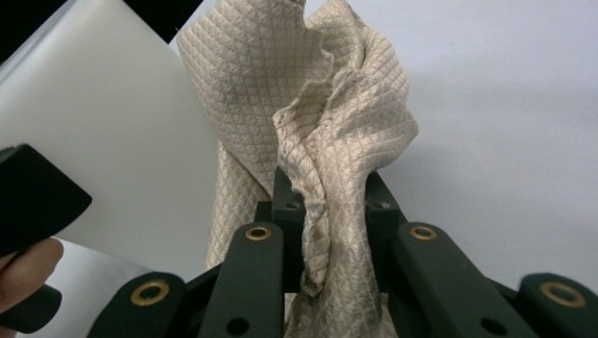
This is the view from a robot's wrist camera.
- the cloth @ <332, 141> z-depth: 8.6 centimetres
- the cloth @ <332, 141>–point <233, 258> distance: 4.1 centimetres
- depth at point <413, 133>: 9.8 centimetres
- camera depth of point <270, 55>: 8.8 centimetres
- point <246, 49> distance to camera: 8.5 centimetres
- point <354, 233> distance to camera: 7.5 centimetres
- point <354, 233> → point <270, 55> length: 5.4 centimetres
